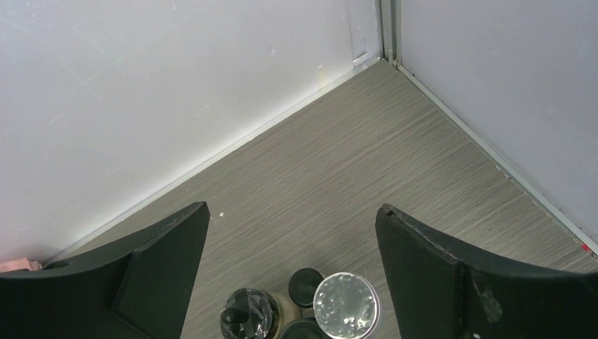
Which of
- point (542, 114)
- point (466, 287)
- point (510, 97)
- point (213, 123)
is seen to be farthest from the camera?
point (213, 123)

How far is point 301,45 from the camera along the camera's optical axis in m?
0.497

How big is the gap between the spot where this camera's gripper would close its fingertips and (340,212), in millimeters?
321

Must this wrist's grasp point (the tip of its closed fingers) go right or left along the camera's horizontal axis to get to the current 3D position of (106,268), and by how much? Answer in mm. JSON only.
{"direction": "left", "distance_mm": 42}

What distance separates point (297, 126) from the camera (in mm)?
554

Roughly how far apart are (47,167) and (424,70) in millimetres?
628

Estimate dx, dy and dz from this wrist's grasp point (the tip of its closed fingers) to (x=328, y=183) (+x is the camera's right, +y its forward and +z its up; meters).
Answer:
(0.057, 0.337, 0.001)

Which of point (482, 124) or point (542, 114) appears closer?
point (542, 114)

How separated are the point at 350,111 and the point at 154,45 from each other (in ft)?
1.047

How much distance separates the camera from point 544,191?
405mm

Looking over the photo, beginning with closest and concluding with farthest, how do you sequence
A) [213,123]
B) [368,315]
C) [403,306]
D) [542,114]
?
[403,306], [368,315], [542,114], [213,123]

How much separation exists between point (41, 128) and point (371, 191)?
1.560 feet

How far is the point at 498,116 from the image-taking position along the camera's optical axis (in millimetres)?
414

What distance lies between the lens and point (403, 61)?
0.570 meters

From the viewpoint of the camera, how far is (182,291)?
0.117m

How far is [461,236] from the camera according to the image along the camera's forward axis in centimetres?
39.6

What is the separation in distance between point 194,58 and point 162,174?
24.6 centimetres

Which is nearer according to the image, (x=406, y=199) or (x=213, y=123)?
(x=406, y=199)

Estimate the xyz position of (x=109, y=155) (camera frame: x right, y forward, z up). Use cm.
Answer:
(-30.5, 49.7, 2.9)

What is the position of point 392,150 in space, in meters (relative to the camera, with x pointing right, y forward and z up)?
(0.152, 0.478, 0.036)

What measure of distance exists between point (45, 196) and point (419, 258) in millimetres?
610

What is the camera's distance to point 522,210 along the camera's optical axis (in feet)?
1.271

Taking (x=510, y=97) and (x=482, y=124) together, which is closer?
(x=510, y=97)

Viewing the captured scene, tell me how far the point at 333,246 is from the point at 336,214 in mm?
48

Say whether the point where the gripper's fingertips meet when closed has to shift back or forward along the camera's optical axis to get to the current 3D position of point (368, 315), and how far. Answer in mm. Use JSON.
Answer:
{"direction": "forward", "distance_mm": 108}

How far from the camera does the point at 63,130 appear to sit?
0.432 meters

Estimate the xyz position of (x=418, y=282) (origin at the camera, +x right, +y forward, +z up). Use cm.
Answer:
(4.0, 9.9, -3.5)
